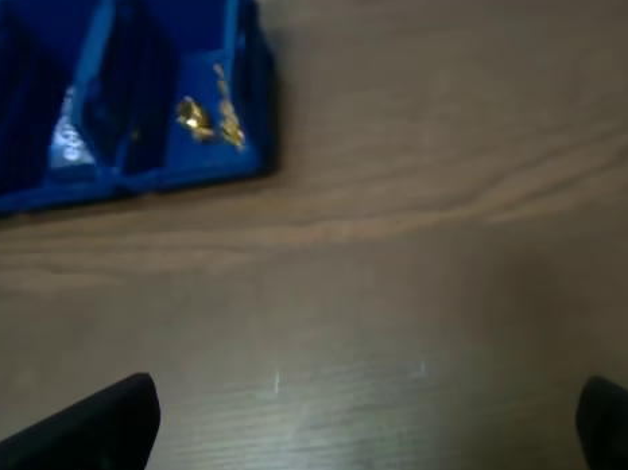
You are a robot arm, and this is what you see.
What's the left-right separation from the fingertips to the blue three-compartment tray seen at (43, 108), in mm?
left: 273

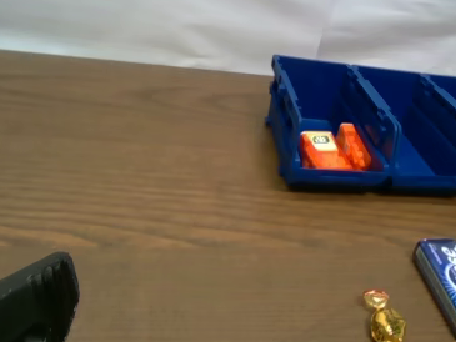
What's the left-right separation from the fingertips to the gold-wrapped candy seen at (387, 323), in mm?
right: 77

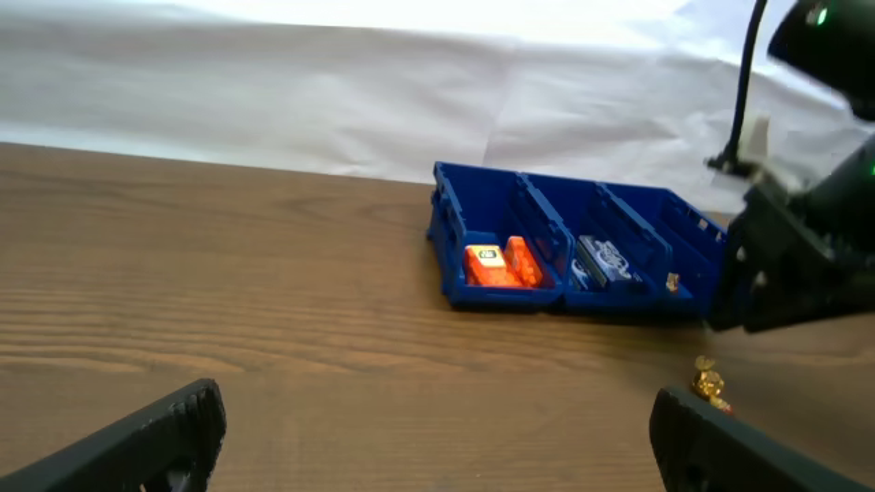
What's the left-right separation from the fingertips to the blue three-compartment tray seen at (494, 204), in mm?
right: 49

